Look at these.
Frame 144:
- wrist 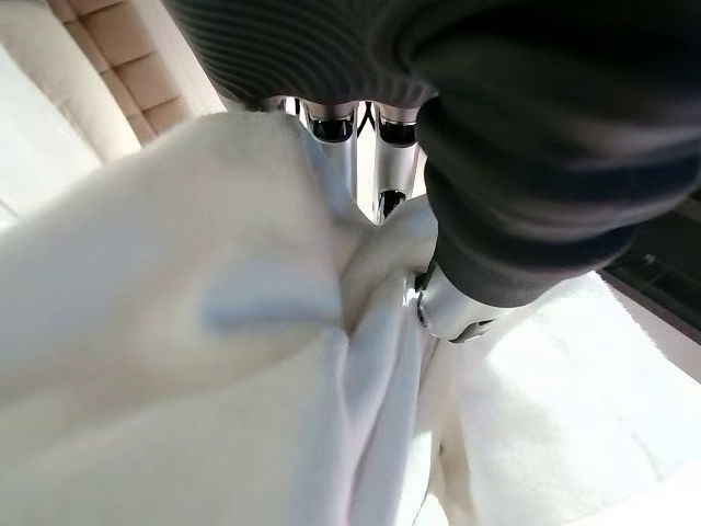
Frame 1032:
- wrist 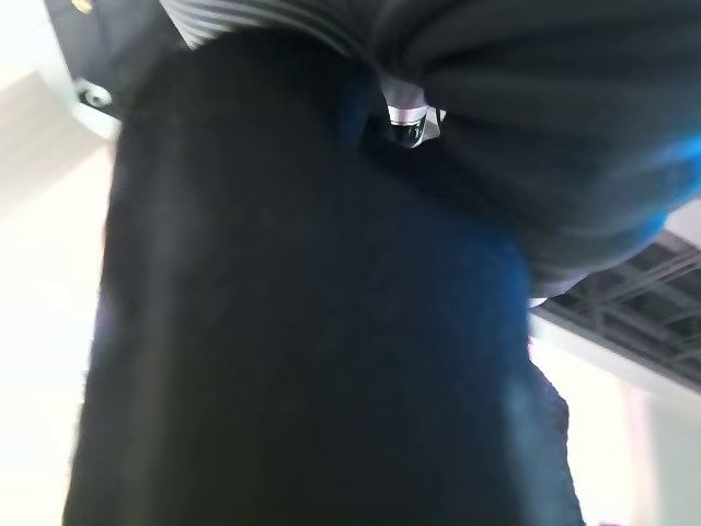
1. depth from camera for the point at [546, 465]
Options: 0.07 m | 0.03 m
0.07 m
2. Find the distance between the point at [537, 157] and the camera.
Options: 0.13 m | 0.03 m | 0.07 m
0.07 m
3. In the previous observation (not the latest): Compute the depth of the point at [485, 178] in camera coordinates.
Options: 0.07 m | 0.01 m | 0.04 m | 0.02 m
0.07 m
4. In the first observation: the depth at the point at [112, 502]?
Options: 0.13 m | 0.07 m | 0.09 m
0.09 m
